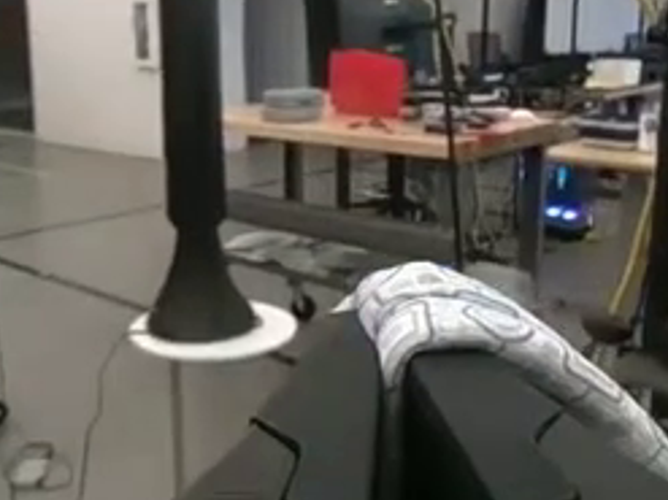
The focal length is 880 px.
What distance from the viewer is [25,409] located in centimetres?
315.7

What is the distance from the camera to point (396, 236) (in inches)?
118.99

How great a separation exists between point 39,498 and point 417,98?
1.92 m

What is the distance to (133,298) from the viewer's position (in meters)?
4.25

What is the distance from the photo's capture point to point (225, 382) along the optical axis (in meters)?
3.42

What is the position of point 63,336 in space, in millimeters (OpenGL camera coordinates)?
(-1184, -374, -3812)

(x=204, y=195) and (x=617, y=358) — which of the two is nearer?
(x=617, y=358)

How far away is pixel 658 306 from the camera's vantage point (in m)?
1.03

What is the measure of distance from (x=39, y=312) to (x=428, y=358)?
4.20 meters

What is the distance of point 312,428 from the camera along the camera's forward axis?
0.07 m

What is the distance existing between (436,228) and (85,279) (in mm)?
2202

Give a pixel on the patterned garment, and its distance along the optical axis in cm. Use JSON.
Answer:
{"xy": [477, 322], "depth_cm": 9.2}

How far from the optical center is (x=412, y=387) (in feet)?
0.28

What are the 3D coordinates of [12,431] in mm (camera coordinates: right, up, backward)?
(-1107, -619, -3005)

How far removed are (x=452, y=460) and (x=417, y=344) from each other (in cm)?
1.8

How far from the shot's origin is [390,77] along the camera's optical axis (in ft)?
10.07
